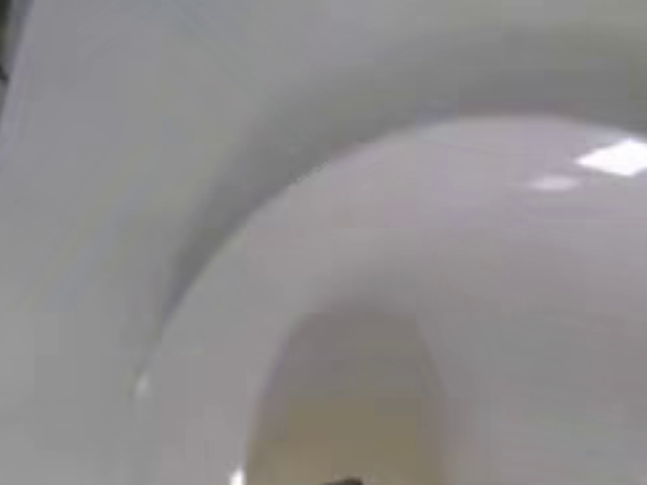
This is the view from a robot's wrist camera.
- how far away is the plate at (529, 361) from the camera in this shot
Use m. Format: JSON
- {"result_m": 0.355}
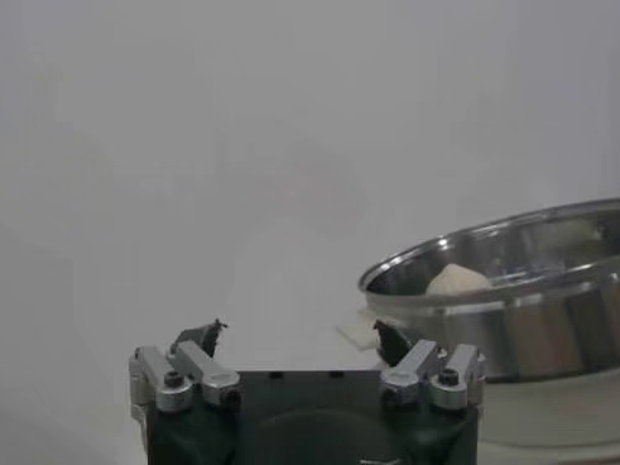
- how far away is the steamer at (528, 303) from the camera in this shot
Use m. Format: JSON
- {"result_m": 0.309}
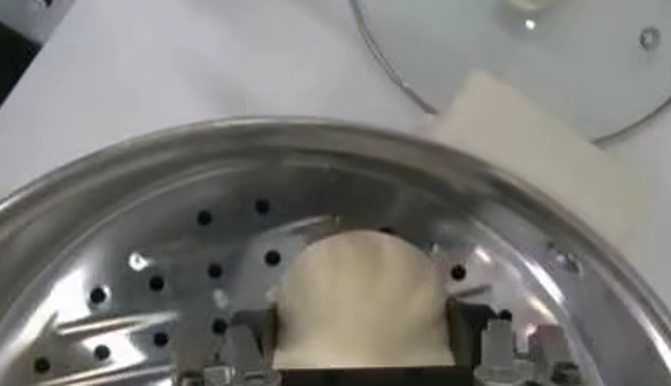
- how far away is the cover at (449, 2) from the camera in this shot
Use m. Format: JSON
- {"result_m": 0.405}
